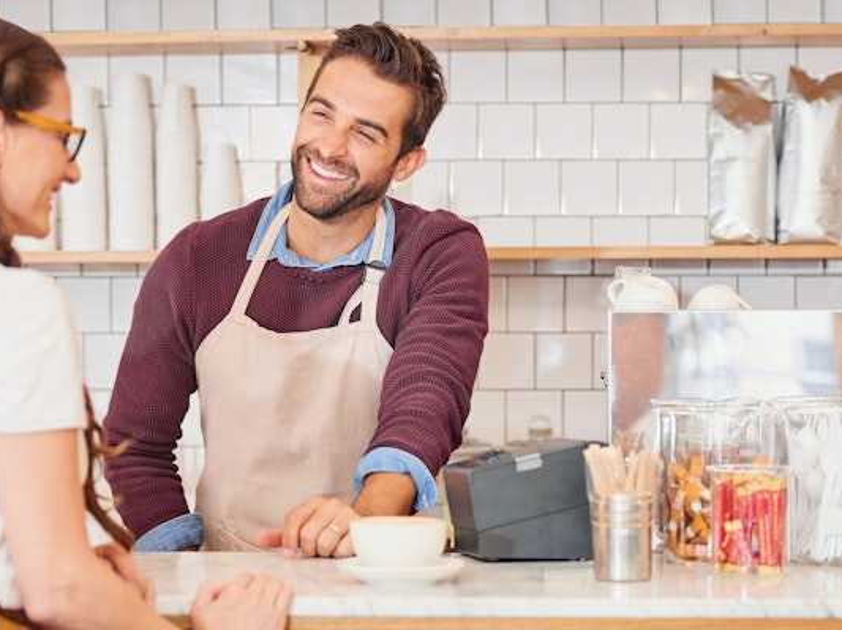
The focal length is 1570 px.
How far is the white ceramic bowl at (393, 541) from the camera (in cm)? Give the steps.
Opposite edges: (350, 539), (448, 537)
Real size ≈ 11.1 cm
Apparent size = √((448 − 350)² + (539 − 537)²) = 98 px
Depth = focal length × real size ÷ apparent size = 1570 × 11.1 ÷ 98 = 177.8 cm
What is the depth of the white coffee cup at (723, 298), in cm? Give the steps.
Opposite edges: (686, 305), (751, 305)
Real size ≈ 11.1 cm
Apparent size = 751 − 686 = 65 px
Depth = focal length × real size ÷ apparent size = 1570 × 11.1 ÷ 65 = 268.1 cm
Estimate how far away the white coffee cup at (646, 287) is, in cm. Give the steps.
Opposite edges: (605, 292), (677, 293)
Real size ≈ 12.3 cm
Apparent size = √((677 − 605)² + (293 − 292)²) = 72 px
Depth = focal length × real size ÷ apparent size = 1570 × 12.3 ÷ 72 = 268.2 cm
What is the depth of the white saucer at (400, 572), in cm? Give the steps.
Opposite edges: (338, 568), (465, 566)
Real size ≈ 14.1 cm
Apparent size = √((465 − 338)² + (568 − 566)²) = 127 px
Depth = focal length × real size ÷ apparent size = 1570 × 14.1 ÷ 127 = 174.3 cm
